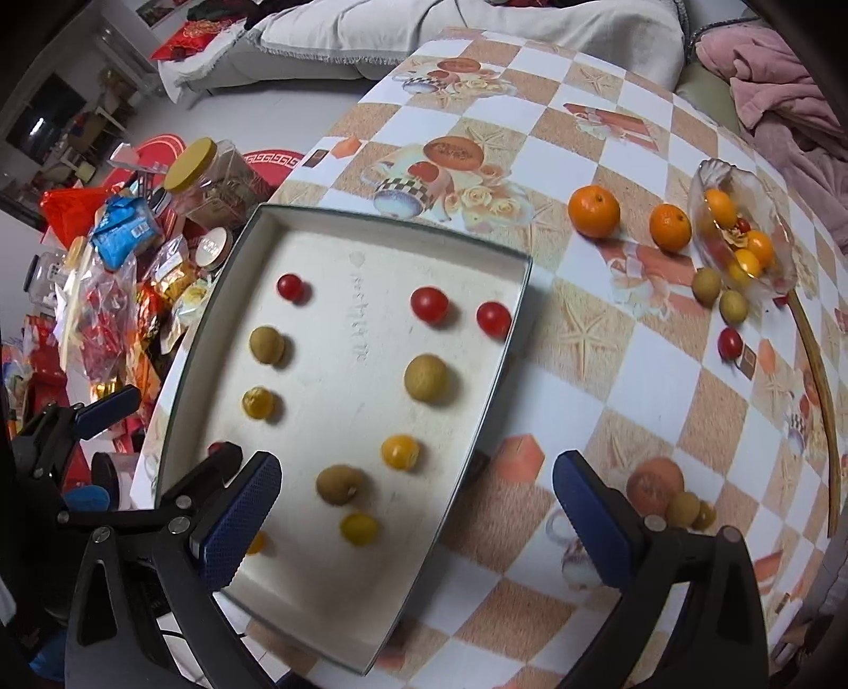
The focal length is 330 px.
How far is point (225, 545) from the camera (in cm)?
6.7
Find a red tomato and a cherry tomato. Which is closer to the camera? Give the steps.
Red tomato: pixel (290, 285), depth ≈ 21.3 cm
Cherry tomato: pixel (428, 302), depth ≈ 19.0 cm
Depths: 19.0 < 21.3
Closer: cherry tomato
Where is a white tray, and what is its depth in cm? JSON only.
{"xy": [334, 597], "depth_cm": 18.2}
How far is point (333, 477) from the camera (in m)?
0.18
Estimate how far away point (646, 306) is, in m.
0.18
